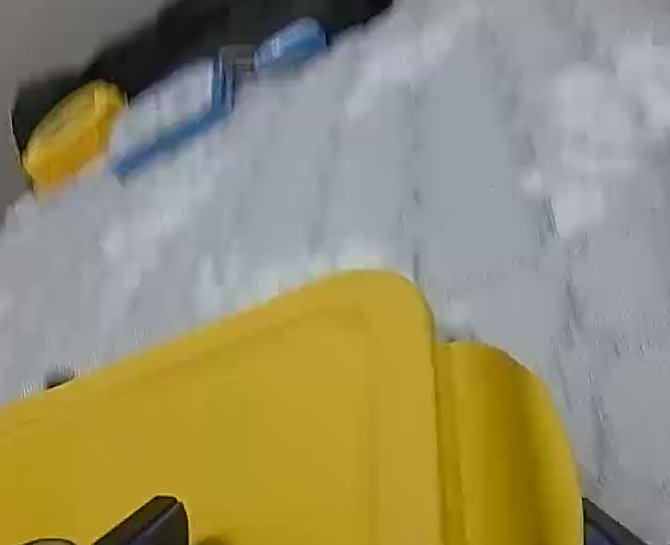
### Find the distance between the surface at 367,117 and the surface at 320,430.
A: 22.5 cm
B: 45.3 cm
B: 45.3 cm

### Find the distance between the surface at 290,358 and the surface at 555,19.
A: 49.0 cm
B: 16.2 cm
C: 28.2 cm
A: 49.0 cm

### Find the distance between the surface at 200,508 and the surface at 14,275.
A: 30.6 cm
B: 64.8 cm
B: 64.8 cm

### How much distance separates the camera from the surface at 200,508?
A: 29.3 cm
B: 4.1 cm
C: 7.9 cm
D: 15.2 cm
D: 15.2 cm

